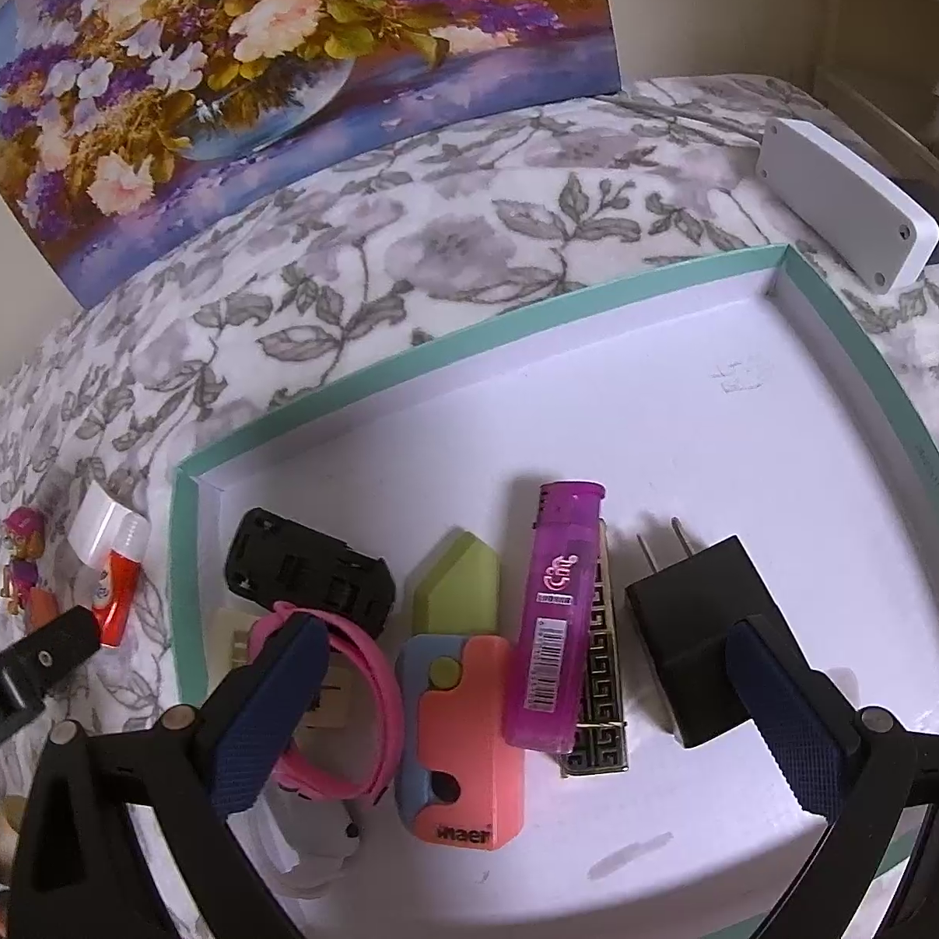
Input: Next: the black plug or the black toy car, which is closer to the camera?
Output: the black plug
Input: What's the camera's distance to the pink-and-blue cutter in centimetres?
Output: about 12.4 cm
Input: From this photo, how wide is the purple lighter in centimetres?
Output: about 1.9 cm
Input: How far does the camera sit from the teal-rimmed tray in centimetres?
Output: about 13.8 cm
